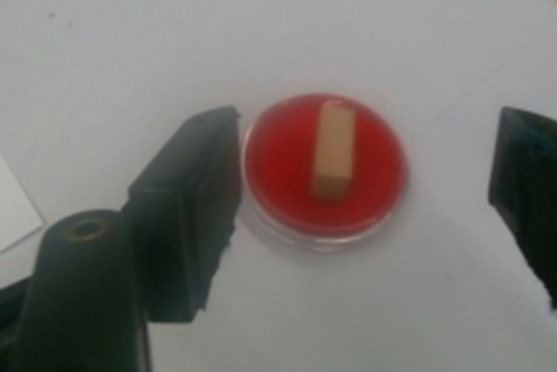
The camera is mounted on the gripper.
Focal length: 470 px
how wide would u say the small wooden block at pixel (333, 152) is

16 mm

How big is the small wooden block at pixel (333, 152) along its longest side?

43 mm

